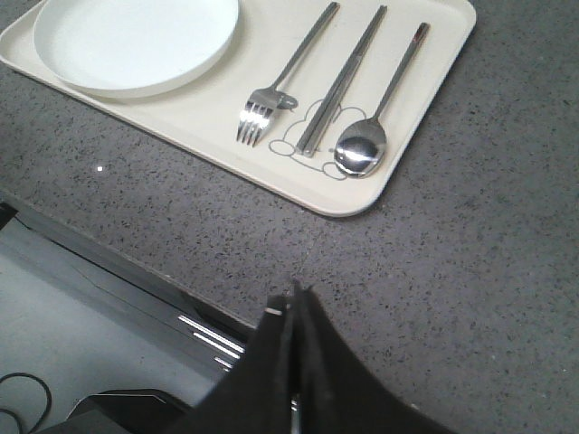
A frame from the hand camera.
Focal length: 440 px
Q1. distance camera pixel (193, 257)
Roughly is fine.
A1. 31 cm

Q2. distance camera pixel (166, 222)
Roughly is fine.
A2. 32 cm

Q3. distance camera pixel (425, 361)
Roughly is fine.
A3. 27 cm

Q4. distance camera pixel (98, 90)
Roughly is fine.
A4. 36 cm

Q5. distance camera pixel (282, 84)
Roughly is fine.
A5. 38 cm

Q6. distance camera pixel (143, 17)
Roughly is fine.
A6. 42 cm

